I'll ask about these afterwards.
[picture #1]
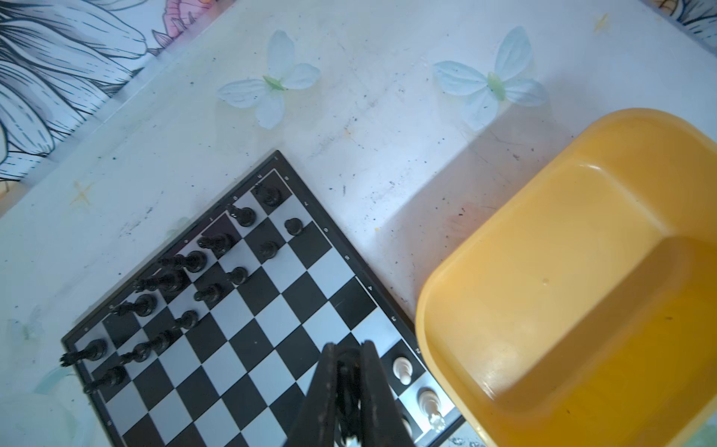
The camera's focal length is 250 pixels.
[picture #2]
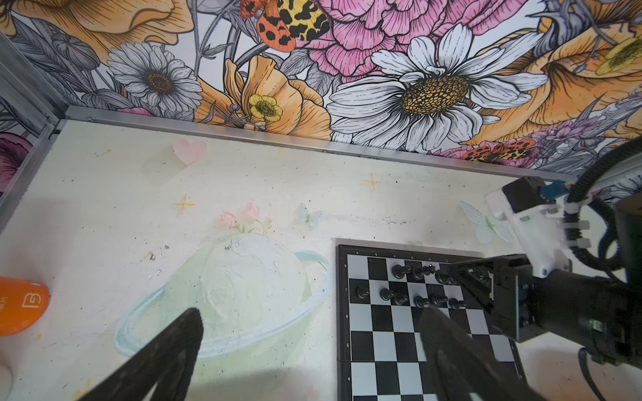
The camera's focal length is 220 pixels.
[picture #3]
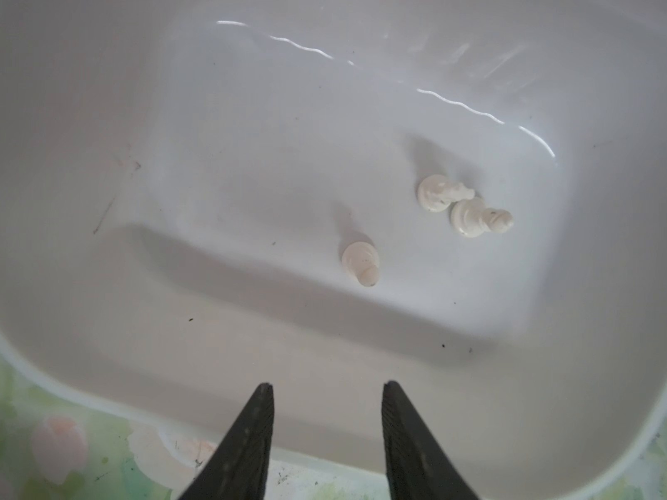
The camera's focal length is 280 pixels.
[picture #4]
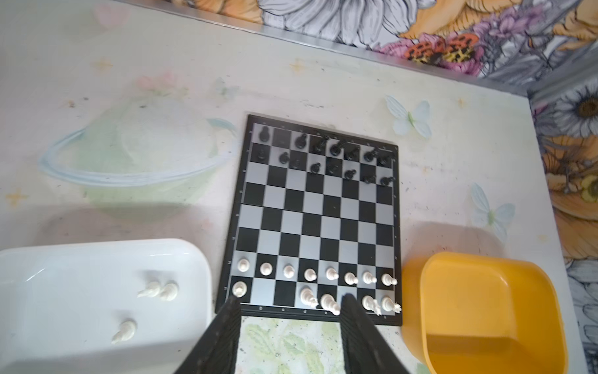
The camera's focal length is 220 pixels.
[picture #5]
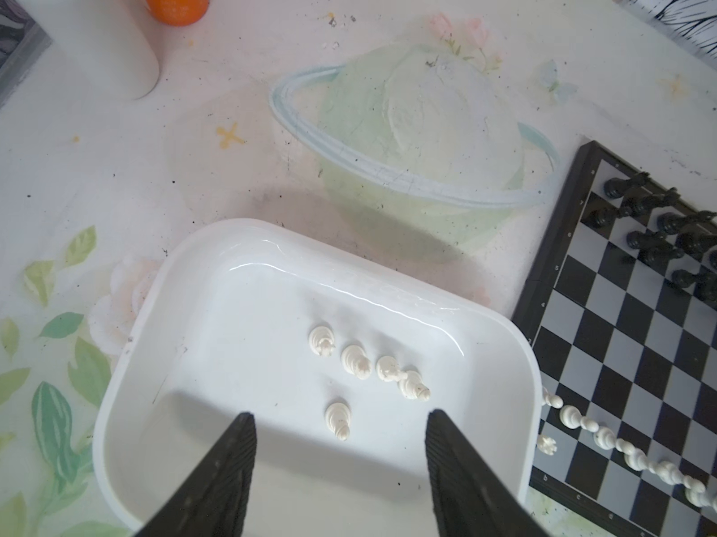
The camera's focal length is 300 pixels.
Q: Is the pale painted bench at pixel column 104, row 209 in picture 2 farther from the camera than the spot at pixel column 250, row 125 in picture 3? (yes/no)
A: yes
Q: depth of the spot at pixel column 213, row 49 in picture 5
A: 247 millimeters
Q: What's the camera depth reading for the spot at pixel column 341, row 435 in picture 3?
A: 112 millimeters
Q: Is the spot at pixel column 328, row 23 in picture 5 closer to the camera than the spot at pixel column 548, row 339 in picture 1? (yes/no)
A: no
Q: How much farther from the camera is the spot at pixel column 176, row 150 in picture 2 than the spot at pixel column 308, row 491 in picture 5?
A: 161 millimeters
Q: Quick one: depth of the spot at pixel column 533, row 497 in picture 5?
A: 264 millimeters
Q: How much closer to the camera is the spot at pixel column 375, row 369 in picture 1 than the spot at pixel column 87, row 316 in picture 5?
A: 131 millimeters
